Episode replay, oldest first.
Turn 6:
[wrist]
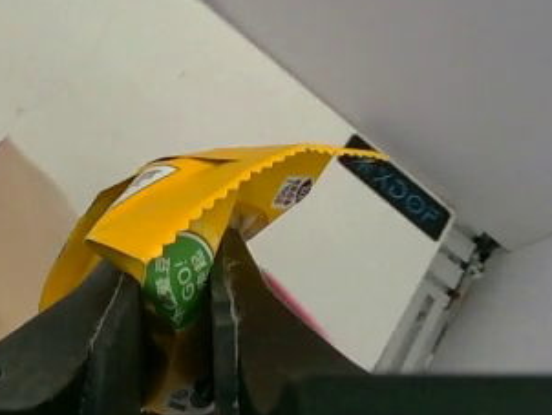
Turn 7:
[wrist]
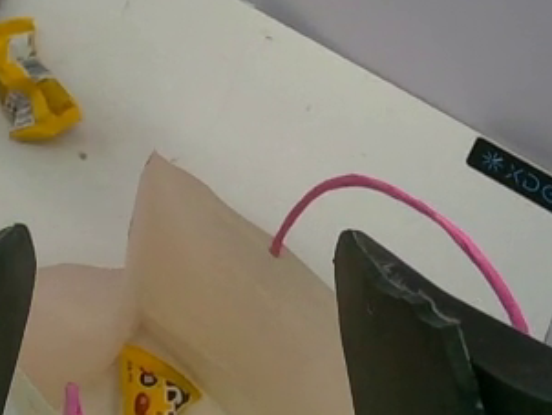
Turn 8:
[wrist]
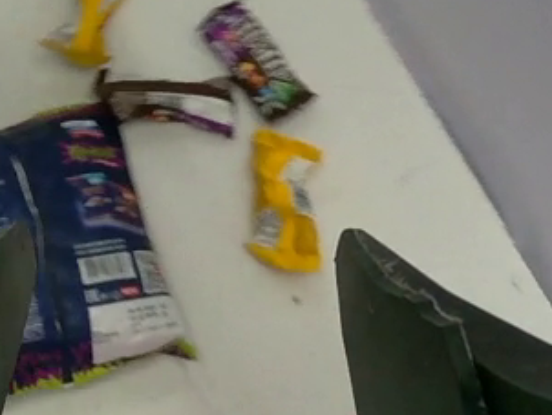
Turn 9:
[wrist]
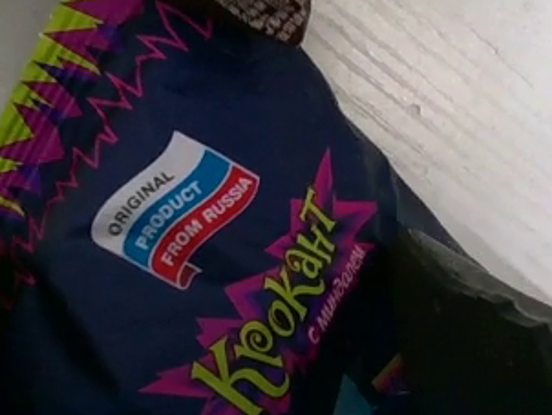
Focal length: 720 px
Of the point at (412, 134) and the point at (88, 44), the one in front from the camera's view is the point at (88, 44).
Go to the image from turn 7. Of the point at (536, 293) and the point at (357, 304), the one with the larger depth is the point at (536, 293).
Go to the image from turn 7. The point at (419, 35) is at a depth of 60.9 cm.
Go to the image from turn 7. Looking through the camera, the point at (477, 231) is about 61.6 cm away.
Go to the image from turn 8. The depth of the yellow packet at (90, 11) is 58.7 cm.
